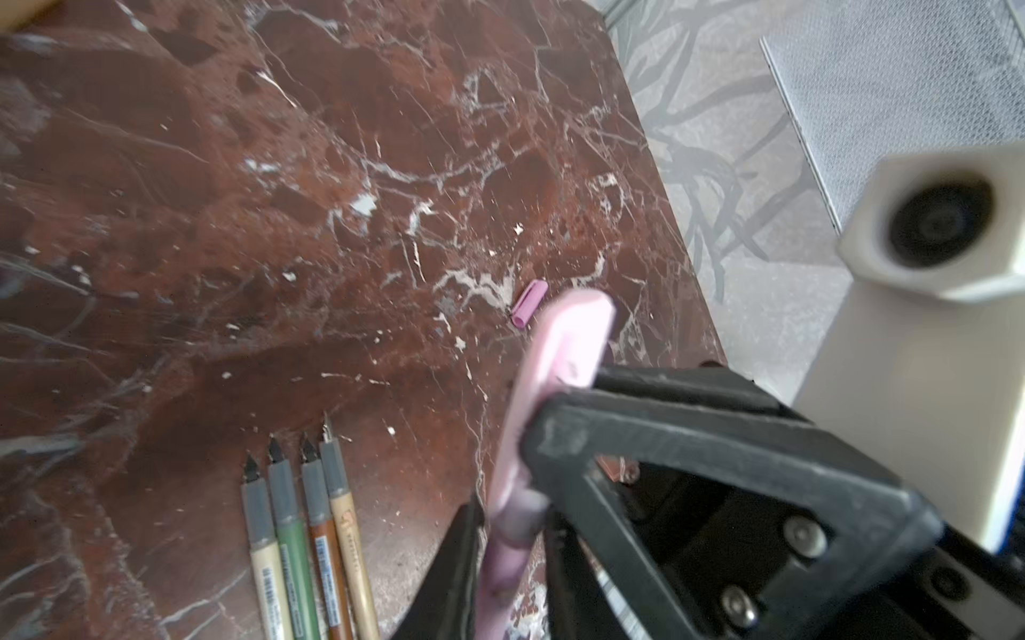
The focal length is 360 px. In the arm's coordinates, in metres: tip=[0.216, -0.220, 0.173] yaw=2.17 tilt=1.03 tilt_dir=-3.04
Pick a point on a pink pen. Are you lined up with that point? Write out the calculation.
Pink pen: pixel (559, 343)
Spot straight below the gripper: (507, 526)
Gap right in the image ≈ -0.012 m (measured in the arm's xy plane; from this camera angle, the point appears right of the landing spot)
Gap up in the image ≈ 0.035 m
Image right, in the arm's axes = (cos(yaw), sin(yaw)) = (cos(2.17), sin(2.17)) = (-0.564, 0.826)
Image up, in the arm's axes = (-sin(yaw), cos(yaw)) = (-0.826, -0.564)
Move = gap right · image right + gap up · image up = -0.012 · (-0.564, 0.826) + 0.035 · (-0.826, -0.564) = (-0.022, -0.030) m
Goal = tip + move = (0.216, -0.220) + (-0.022, -0.030) = (0.194, -0.250) m
Distance to move = √((-0.022)² + (-0.030)²) = 0.037 m
Lined up (within 0.02 m)? 0.037 ≥ 0.02, so no
